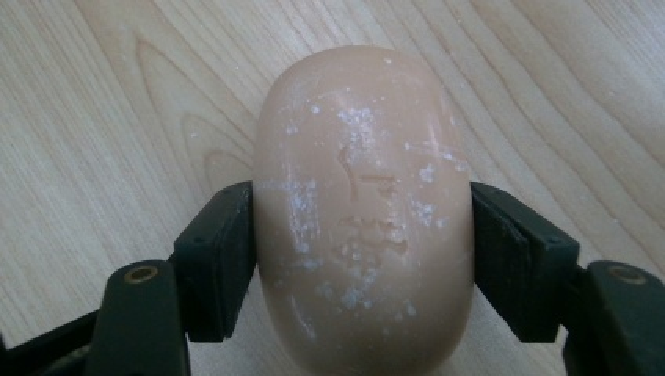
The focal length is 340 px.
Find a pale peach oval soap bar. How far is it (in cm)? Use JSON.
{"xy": [363, 193], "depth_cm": 6.9}
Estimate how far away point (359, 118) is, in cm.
7.2
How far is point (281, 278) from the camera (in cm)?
7.3
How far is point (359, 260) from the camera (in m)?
0.068
